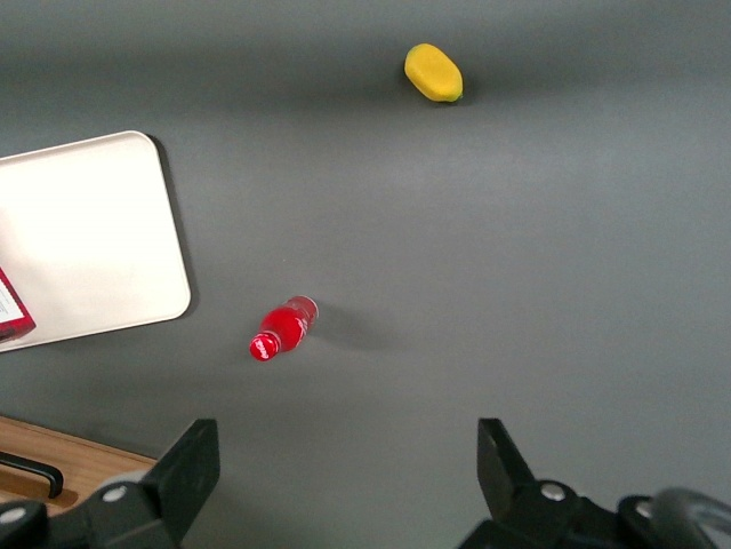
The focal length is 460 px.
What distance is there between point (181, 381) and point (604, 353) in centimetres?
59.0

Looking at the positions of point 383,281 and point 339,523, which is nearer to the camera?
point 383,281

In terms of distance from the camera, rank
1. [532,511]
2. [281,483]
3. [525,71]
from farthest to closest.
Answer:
[281,483] → [525,71] → [532,511]

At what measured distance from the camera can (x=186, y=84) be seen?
597 mm

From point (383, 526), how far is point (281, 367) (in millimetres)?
280

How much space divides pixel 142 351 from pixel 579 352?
1.998 feet

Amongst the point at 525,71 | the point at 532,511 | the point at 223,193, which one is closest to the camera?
the point at 532,511

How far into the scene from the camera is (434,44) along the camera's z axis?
56.8 centimetres

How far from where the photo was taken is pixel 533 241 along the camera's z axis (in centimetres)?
59.5

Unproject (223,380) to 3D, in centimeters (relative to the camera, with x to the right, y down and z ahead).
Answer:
(-21.3, 15.6, 64.7)

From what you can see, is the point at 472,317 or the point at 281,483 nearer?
the point at 472,317

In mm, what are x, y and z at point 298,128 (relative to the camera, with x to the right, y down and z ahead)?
(-97, -187, 594)

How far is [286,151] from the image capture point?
599 mm

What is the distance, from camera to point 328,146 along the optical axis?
0.59m

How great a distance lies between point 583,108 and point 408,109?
21.8 cm

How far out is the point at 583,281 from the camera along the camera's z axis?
1.966 feet

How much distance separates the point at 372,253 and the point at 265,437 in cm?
31.0

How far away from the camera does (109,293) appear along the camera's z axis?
0.64 metres

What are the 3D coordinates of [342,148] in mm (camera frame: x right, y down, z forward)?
(-40, -161, 594)

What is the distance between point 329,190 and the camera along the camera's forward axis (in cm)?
60.3

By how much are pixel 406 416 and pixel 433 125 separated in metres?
0.40

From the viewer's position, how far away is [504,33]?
0.56m
